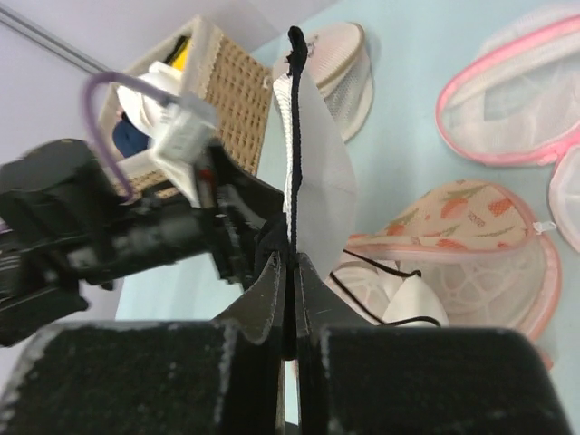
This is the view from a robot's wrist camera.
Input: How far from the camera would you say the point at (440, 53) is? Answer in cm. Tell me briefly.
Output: 46.6 cm, roughly.
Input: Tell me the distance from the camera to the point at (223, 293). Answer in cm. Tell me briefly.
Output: Roughly 59.9 cm.
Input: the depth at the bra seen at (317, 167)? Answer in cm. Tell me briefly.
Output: 15.4 cm from the camera.
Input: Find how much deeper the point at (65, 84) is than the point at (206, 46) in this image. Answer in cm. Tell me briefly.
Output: Roughly 26.9 cm farther from the camera.
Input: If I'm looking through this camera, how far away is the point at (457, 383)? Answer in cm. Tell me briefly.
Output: Roughly 3.0 cm from the viewpoint.
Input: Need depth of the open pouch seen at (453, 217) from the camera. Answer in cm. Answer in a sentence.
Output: The depth is 35.7 cm.
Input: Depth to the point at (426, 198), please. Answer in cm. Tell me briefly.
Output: Looks like 38.5 cm.
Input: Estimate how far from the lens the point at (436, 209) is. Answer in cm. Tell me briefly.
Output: Maybe 37.2 cm.
